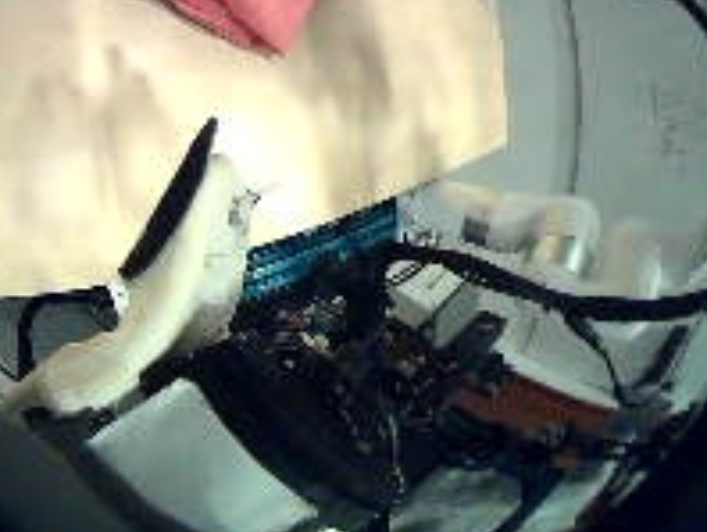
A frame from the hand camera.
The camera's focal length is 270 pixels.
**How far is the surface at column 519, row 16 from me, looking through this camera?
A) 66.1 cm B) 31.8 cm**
A

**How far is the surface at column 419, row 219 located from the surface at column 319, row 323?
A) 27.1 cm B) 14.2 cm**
A

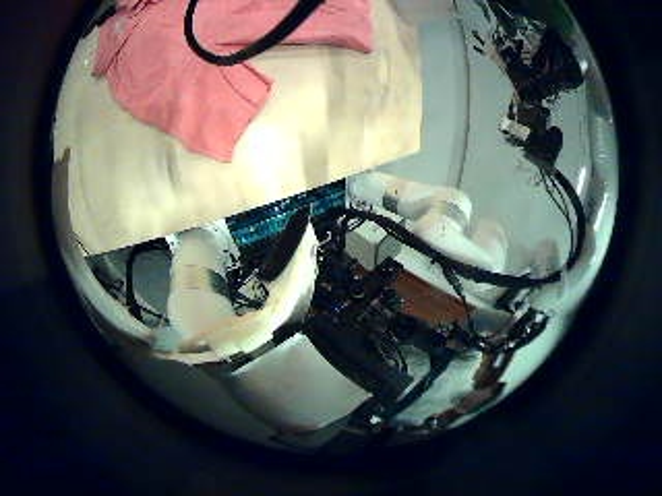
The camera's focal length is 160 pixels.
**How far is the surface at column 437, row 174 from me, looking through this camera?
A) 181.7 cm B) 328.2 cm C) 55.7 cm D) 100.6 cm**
D

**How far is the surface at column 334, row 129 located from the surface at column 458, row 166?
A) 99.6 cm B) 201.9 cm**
A

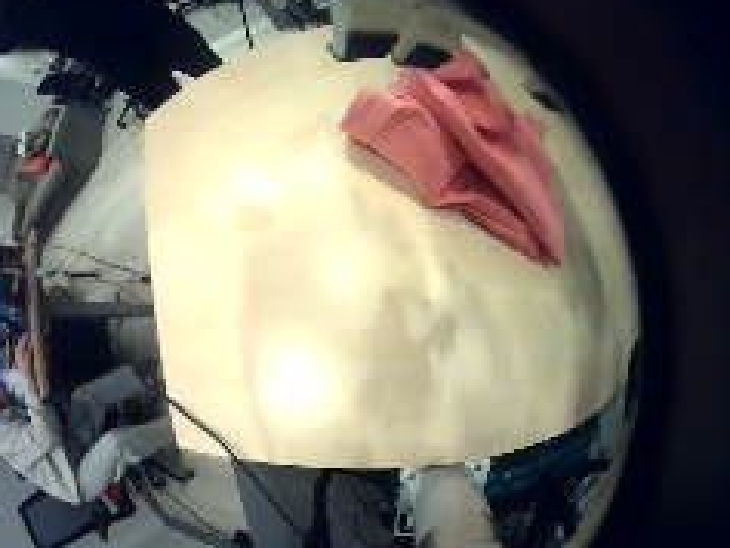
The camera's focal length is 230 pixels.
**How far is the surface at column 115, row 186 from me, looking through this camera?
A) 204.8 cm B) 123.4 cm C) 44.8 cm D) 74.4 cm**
B

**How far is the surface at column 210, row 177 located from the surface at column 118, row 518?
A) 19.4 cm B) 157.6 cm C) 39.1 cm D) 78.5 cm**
B

